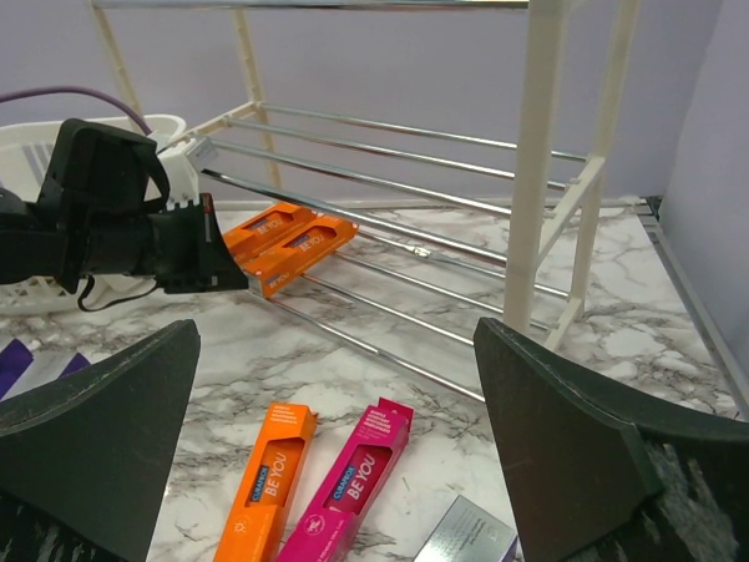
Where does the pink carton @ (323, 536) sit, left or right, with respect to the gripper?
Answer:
left
